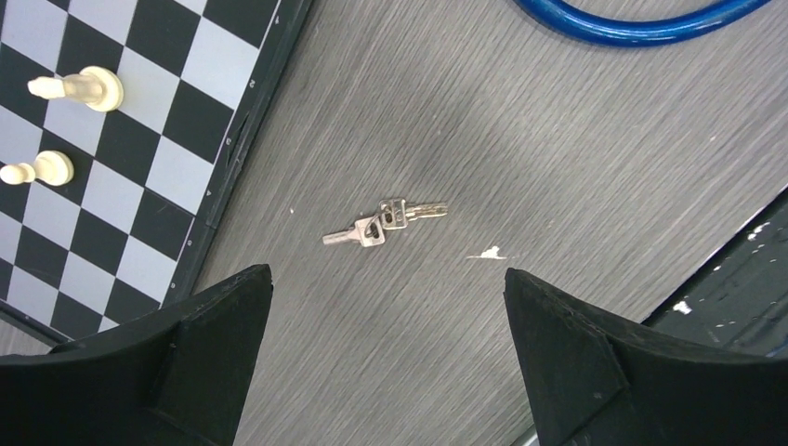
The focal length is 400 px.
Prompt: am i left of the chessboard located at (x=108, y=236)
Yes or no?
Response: No.

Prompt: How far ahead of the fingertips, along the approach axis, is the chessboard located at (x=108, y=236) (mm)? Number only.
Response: 79

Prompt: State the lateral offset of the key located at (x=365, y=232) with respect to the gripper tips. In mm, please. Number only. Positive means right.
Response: -14

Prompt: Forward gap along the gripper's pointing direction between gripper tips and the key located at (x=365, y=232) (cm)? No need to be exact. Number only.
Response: 7

